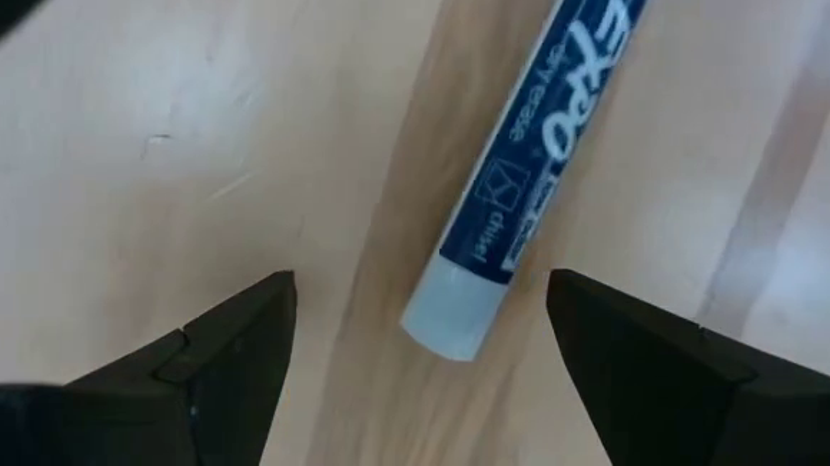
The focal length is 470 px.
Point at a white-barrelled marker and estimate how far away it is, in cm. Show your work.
Position in the image: (450, 313)
Opposite edges: (496, 126), (567, 160)
Size in the image = sqrt((567 - 496)^2 + (160 - 126)^2) = 79 px
True size ≈ 1.7 cm
Depth = focal length * true size / size in the image = 470 * 1.7 / 79 = 10.1 cm
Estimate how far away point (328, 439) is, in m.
0.126
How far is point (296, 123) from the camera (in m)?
0.110
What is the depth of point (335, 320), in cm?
12.0
